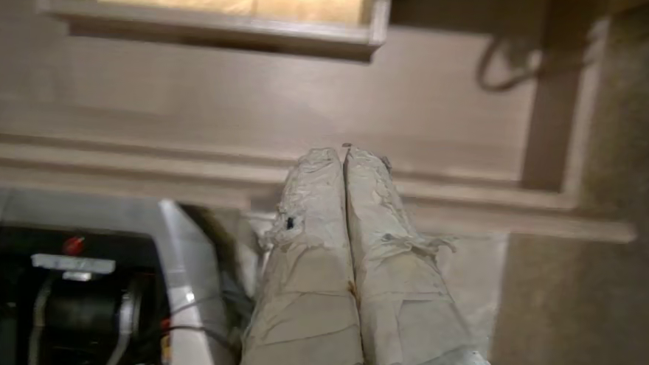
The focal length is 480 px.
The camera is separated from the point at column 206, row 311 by 75.9 centimeters.
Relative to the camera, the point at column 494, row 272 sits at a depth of 89.3 centimeters.
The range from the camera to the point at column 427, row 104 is 70.8 centimeters.
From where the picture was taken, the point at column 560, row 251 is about 84.0 centimeters away.
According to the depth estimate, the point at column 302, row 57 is 69.8 centimeters from the camera.
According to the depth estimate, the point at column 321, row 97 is 70.7 centimeters from the camera.
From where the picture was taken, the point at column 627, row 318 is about 66.6 centimeters away.
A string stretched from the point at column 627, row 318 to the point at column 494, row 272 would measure 25.0 centimeters.
